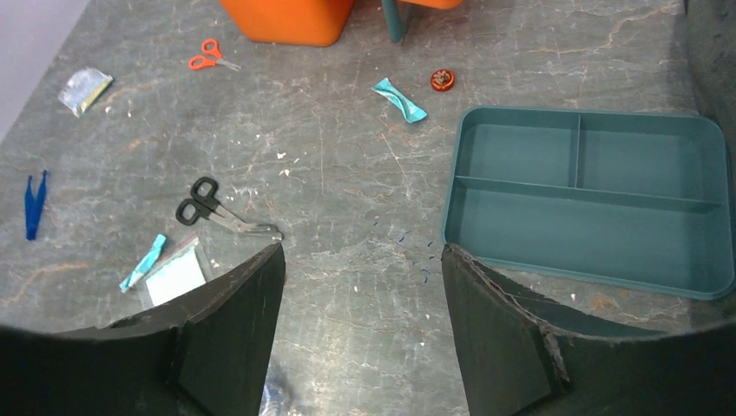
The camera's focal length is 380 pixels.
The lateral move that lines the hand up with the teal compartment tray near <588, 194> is 20 centimeters right.
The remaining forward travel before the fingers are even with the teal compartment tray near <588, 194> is 13 centimeters.
